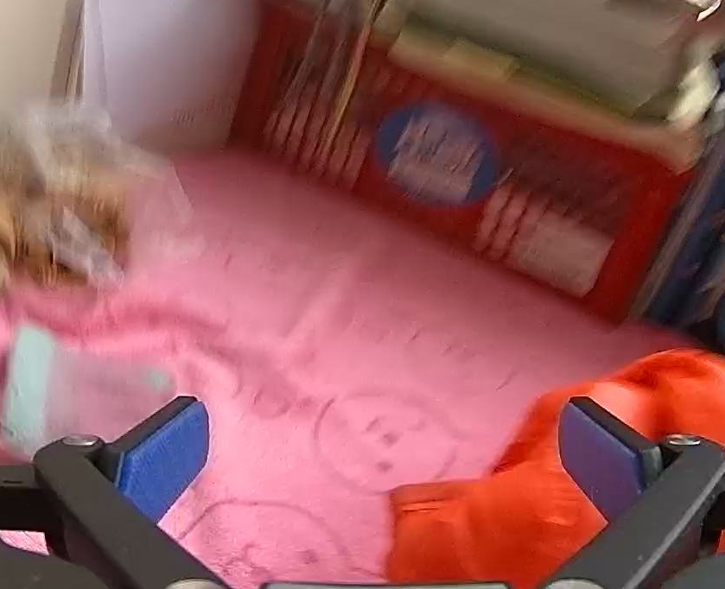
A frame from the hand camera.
I need to know if the pink blanket seen at column 303, row 316 is closer than 430 mm to the camera.
yes

How much deeper does the point at column 425, row 416 sit in the image than the orange jacket seen at column 706, row 399?
111 mm

The point at column 649, row 318 or the point at column 90, row 199: which one is nearer the camera?
the point at column 90, row 199

Find the depth of the point at column 185, row 212.
384 mm

Depth to the point at column 441, row 237, please.
501 mm

